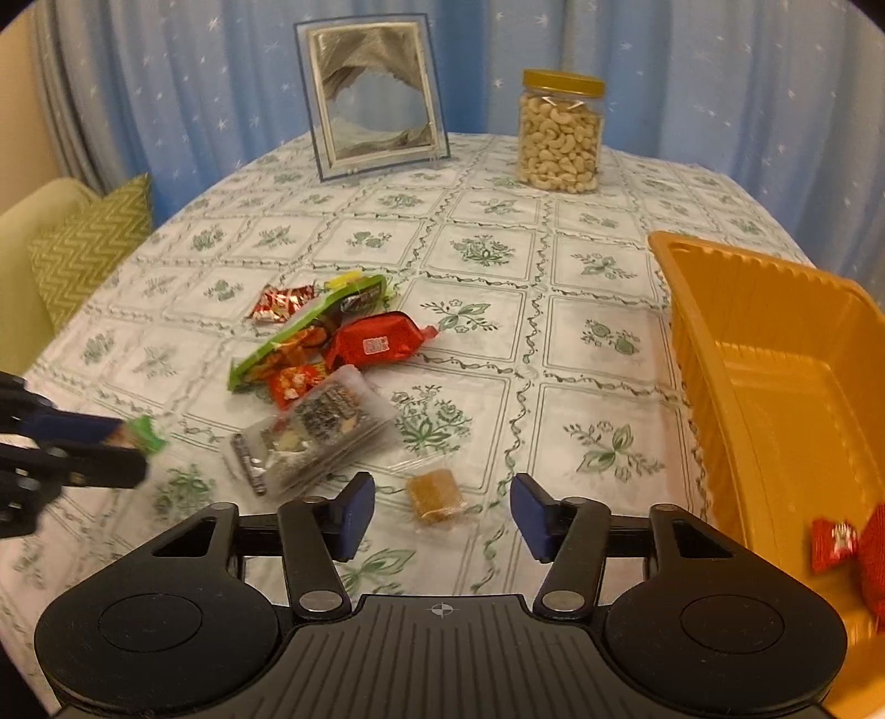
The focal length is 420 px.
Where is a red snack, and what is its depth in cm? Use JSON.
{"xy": [385, 338], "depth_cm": 21.9}
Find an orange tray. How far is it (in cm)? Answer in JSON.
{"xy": [779, 345], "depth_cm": 22.4}
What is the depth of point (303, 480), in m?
0.172
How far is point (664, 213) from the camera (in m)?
0.377
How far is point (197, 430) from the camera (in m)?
0.206
